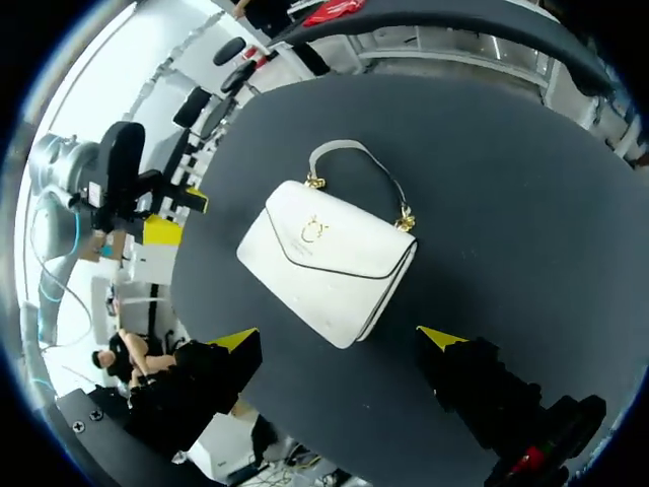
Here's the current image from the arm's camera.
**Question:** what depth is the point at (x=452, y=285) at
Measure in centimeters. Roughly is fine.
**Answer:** Around 21 cm.

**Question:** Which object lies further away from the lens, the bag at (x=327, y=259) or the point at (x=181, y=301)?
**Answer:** The point at (x=181, y=301), I'd say.

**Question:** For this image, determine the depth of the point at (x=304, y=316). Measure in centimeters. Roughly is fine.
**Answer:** Roughly 22 cm.

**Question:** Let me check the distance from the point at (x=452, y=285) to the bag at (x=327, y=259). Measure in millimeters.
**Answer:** roughly 142 mm

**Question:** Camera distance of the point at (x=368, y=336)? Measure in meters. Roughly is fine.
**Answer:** It's 0.24 m away.

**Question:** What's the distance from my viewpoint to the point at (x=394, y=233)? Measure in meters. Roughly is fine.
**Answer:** Maybe 0.20 m.

